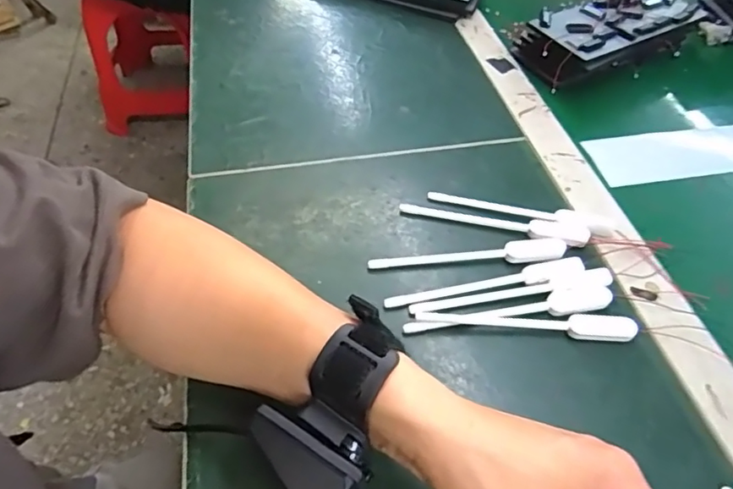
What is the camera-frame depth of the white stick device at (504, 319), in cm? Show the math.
Edges: (403, 324), (633, 330)
Real span parallel to the image plane ≈ 15.5 cm
Span in pixels = √((633 − 403)² + (330 − 324)²) = 230 px
Focal length ≈ 550 px
Depth = focal length × real span / span in pixels = 550 × 15.5 / 230 = 37.1 cm
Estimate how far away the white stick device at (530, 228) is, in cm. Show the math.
Edges: (399, 206), (590, 237)
Real span parallel to the image plane ≈ 15.0 cm
Span in pixels = √((590 − 399)² + (237 − 206)²) = 193 px
Depth = focal length × real span / span in pixels = 550 × 15.0 / 193 = 42.7 cm
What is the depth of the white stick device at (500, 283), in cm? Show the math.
Edges: (383, 301), (583, 265)
Real span parallel to the image plane ≈ 14.1 cm
Span in pixels = √((583 − 383)² + (301 − 265)²) = 203 px
Depth = focal length × real span / span in pixels = 550 × 14.1 / 203 = 38.2 cm
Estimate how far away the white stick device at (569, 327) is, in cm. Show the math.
Edges: (410, 321), (639, 331)
Real span parallel to the image plane ≈ 15.2 cm
Span in pixels = √((639 − 410)² + (331 − 321)²) = 229 px
Depth = focal length × real span / span in pixels = 550 × 15.2 / 229 = 36.5 cm
